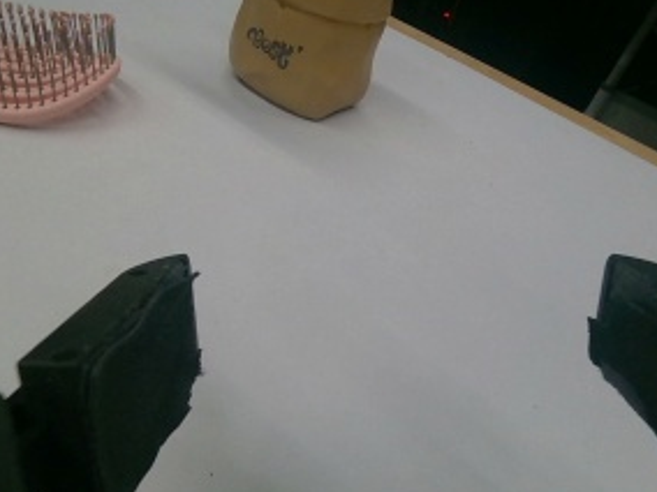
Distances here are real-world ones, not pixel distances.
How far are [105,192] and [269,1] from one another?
134mm

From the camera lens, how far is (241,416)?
149 millimetres

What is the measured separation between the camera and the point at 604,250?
0.262 m

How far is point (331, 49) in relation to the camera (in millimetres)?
265

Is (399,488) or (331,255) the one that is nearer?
(399,488)

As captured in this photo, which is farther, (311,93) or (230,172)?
(311,93)

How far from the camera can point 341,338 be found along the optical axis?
0.587 feet

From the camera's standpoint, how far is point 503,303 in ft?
0.693

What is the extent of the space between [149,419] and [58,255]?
127 mm

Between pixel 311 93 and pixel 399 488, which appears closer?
pixel 399 488

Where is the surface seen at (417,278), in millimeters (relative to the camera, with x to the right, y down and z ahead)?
(38, 14, 211)

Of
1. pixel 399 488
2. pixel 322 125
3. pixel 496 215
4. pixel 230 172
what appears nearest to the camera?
pixel 399 488

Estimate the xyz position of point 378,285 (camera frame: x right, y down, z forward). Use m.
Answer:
(0.020, 0.016, 0.203)

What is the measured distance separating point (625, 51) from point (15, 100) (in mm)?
1585

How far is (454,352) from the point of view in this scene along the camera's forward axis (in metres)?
0.185

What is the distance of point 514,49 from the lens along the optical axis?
164.7 centimetres

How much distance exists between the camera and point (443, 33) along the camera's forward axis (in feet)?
6.150

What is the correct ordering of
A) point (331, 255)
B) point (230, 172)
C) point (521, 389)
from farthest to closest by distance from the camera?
point (230, 172) > point (331, 255) > point (521, 389)

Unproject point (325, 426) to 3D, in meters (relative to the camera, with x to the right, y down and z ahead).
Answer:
(-0.001, 0.055, 0.153)

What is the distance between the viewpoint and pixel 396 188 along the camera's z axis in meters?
0.260

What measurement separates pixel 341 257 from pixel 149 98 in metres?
0.143

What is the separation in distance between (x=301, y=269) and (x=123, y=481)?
13.6cm

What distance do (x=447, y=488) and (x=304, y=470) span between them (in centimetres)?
4.3
